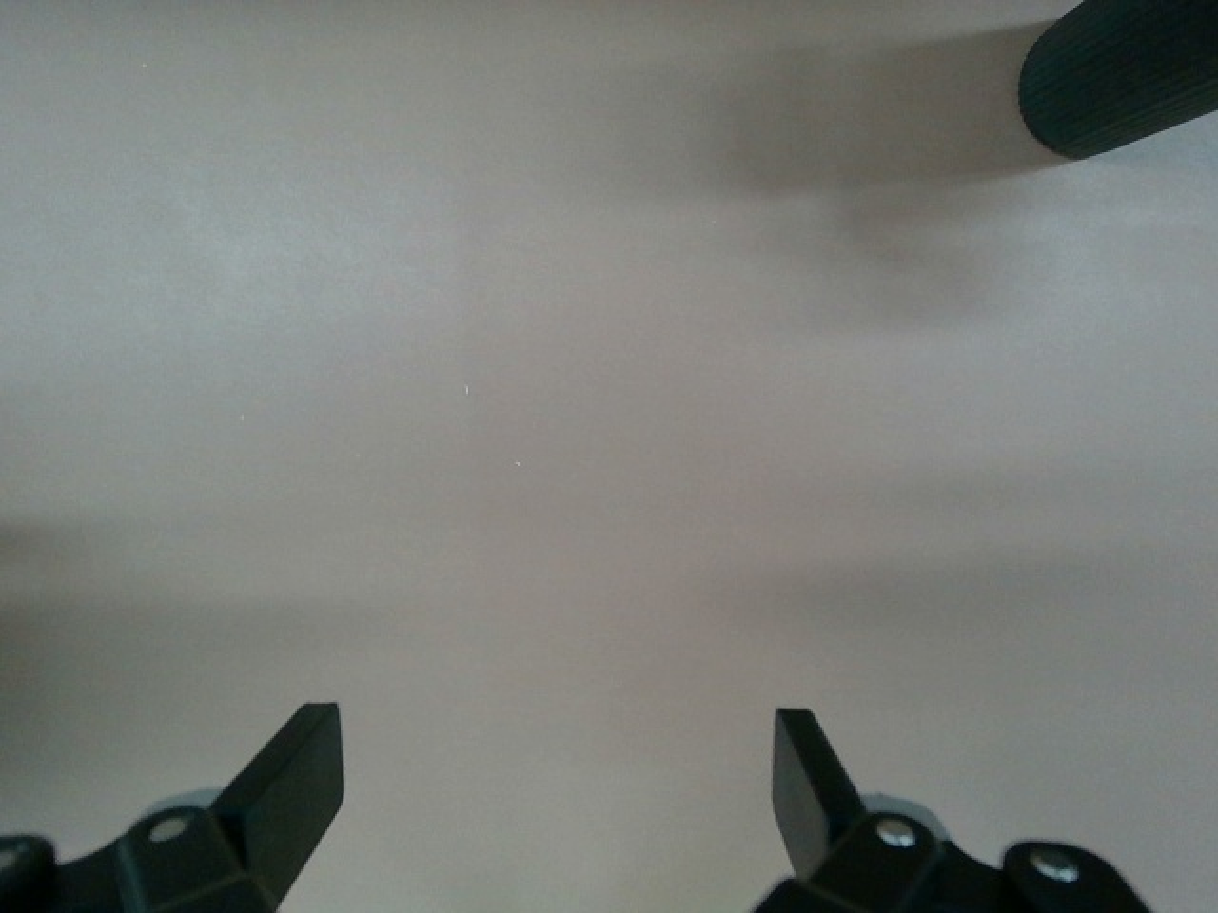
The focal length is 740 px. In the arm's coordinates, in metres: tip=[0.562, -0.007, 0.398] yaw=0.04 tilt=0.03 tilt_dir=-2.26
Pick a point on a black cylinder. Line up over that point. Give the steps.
Black cylinder: at (1123, 71)
Where the gripper would land: (605, 464)
Offset right in the image ≈ 0.283 m
Offset up in the image ≈ 0.229 m
Image right, in the arm's axes = (cos(yaw), sin(yaw)) = (cos(0.04), sin(0.04)) = (0.999, 0.040)
Image up, in the arm's axes = (-sin(yaw), cos(yaw)) = (-0.040, 0.999)
Move = offset right × image right + offset up × image up = 0.283 × (0.999, 0.040) + 0.229 × (-0.040, 0.999) = (0.274, 0.240) m
Goal = tip + move = (0.562, -0.007) + (0.274, 0.240) = (0.836, 0.233) m
Distance to move = √(0.274² + 0.240²) = 0.364 m
Lined up before moving (within 0.02 m)? 0.364 ≥ 0.02, so no
